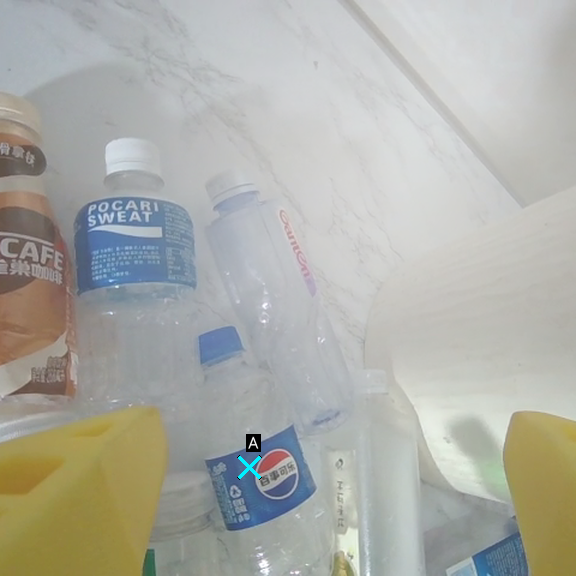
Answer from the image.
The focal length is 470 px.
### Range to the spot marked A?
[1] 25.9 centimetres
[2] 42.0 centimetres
1

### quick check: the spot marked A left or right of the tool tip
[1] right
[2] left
2

